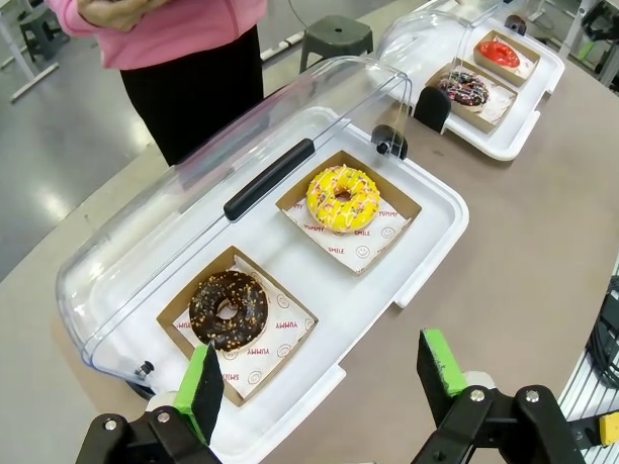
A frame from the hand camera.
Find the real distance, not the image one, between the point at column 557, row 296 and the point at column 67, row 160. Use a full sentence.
The point at column 557, row 296 and the point at column 67, row 160 sit about 88.3 in from each other.
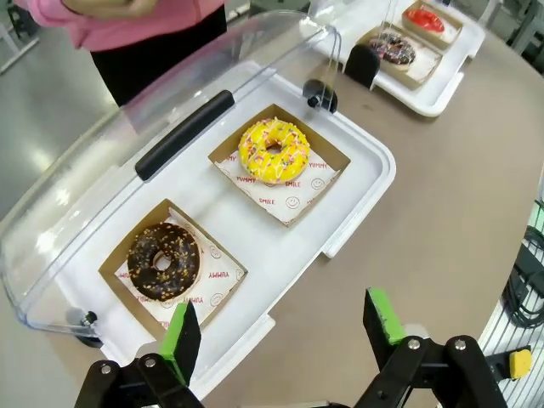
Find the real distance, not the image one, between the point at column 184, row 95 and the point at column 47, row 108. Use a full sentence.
The point at column 184, row 95 and the point at column 47, row 108 sit about 82.1 in from each other.
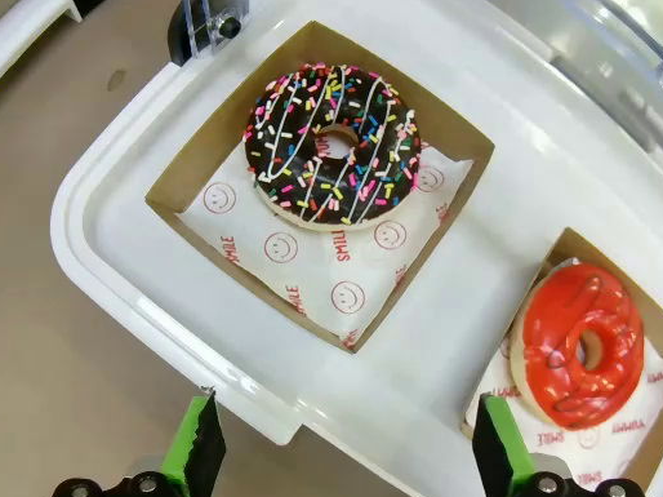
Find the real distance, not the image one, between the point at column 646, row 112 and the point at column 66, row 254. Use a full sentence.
The point at column 646, row 112 and the point at column 66, row 254 sit about 14.7 in from each other.
